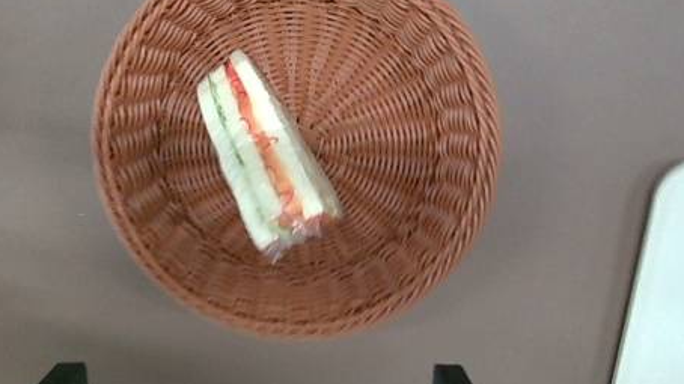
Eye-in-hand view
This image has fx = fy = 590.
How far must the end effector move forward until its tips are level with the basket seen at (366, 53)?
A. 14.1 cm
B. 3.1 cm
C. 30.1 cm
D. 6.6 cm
C.
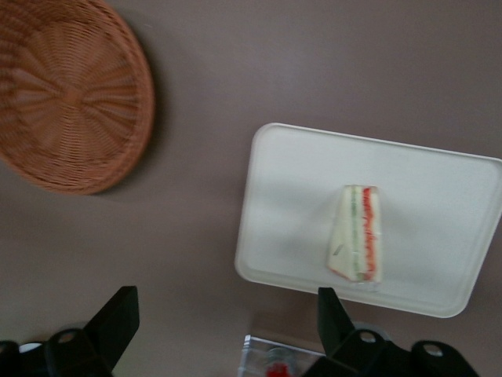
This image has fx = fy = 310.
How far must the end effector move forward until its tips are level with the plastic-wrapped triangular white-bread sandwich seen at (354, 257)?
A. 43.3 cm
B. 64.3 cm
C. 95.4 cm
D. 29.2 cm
D.
